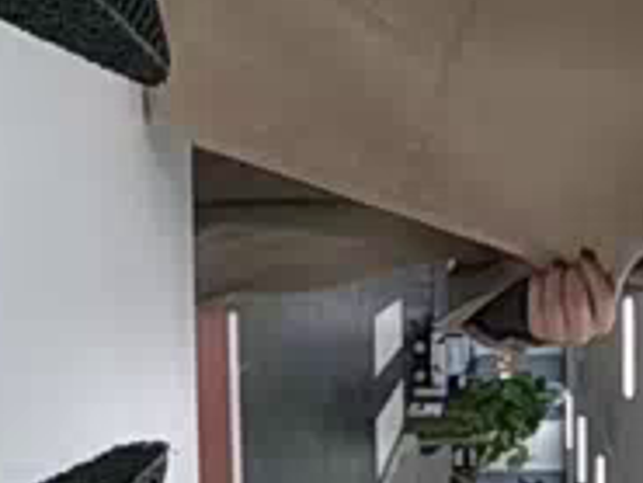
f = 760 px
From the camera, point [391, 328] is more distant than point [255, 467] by four hundred twenty-nine centimetres.
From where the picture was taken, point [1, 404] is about forty-six centimetres away.
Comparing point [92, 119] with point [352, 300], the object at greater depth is point [352, 300].
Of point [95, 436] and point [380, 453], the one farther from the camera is point [380, 453].
